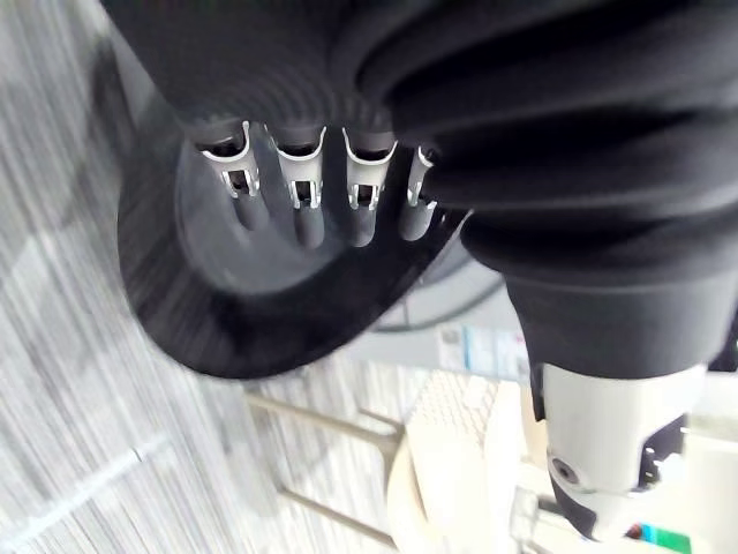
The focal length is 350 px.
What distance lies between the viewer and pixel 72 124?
49.7 centimetres

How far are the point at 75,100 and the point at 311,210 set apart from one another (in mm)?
583

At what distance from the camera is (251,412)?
0.813 metres

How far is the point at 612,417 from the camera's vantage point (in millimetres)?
87

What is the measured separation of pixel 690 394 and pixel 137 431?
30.11 inches

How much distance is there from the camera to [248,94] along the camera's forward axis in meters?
0.079

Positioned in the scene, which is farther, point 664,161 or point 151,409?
point 151,409

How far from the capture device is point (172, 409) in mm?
659

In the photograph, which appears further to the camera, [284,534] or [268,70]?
[284,534]

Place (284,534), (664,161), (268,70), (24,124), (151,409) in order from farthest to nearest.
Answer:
(284,534) > (151,409) > (24,124) > (268,70) > (664,161)

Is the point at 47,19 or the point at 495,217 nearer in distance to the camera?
the point at 495,217

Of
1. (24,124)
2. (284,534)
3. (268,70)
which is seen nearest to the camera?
(268,70)

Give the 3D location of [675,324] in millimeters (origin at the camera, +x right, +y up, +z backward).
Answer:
(57, -7, -67)

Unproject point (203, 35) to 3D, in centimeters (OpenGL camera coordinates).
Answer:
(-3.3, 4.8, -6.7)

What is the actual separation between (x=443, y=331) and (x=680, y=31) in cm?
41.5

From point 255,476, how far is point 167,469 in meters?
0.221

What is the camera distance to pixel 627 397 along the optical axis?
0.081 meters

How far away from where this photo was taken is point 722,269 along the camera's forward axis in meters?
0.059

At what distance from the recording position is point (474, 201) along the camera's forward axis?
0.227 ft

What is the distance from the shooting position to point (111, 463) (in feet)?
1.924

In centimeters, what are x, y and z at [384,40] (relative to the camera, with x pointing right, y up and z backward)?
(0.1, 4.3, -6.0)

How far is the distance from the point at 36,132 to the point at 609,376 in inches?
26.86

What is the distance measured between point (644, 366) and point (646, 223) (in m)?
0.032
